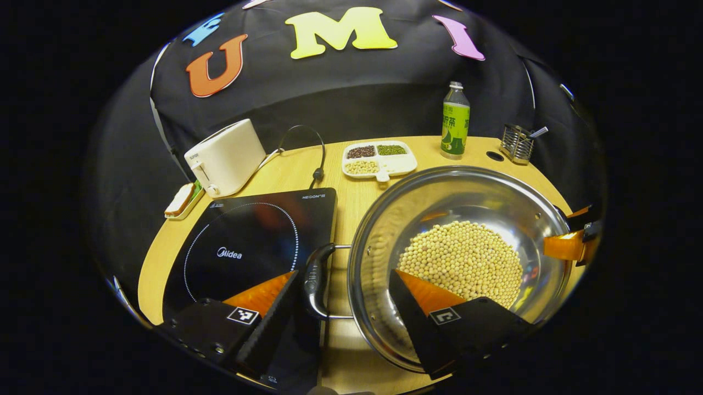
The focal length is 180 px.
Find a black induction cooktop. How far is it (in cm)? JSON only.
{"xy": [257, 233], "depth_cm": 19.9}
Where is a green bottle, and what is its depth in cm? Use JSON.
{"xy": [457, 107], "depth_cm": 26.1}
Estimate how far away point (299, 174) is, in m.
0.391
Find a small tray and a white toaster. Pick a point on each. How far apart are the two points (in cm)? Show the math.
Small tray: pixel (396, 165), depth: about 33.3 cm
White toaster: pixel (226, 158), depth: about 31.4 cm
Gap in the image plane: about 37.4 cm
Depth gap = 33.3 - 31.4 = 1.9 cm
Straight-line distance = sqrt(gap in the image plane^2 + depth gap^2) = sqrt(37.4^2 + 1.9^2) = 37.4 cm
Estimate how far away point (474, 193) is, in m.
0.194
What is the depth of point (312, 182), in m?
0.322
